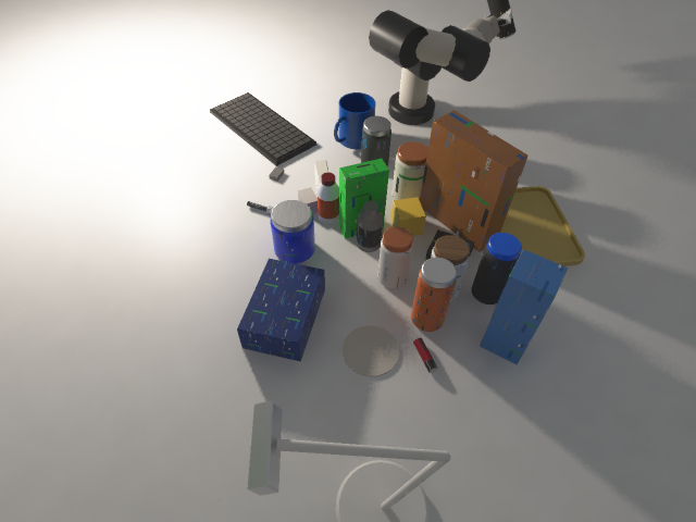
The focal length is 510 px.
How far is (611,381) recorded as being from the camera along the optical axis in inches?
35.76

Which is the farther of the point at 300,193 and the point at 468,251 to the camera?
the point at 300,193

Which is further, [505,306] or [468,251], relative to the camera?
[468,251]

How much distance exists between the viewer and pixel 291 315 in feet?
2.974

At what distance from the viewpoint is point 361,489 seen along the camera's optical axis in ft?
2.516

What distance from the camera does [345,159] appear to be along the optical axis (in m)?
1.289

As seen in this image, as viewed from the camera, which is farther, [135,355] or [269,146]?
[269,146]

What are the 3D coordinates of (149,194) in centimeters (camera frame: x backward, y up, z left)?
(-119.6, 15.7, 46.5)

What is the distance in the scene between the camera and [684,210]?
1191mm

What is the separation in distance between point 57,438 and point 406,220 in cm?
74.5

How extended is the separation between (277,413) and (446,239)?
500mm

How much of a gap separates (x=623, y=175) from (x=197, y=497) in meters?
1.182

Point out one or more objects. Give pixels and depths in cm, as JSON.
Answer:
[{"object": "coaster", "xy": [370, 351], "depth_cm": 93.3}, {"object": "box", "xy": [470, 177], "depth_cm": 100.5}, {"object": "keyboard", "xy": [263, 128], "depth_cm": 133.6}, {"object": "bottle", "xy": [369, 227], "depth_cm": 103.4}]

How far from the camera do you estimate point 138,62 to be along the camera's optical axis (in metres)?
1.569

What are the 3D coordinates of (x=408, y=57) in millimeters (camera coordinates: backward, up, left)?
(-1192, 476, -141)

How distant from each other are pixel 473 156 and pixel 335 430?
0.558 m

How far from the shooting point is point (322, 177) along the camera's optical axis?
1.069 meters

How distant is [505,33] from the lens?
142.1 centimetres
